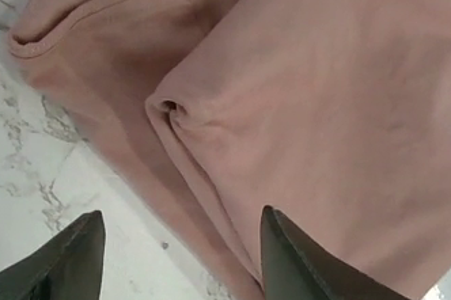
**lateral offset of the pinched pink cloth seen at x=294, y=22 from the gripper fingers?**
4.4 centimetres to the right

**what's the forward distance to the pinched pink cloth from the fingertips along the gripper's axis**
9.1 centimetres

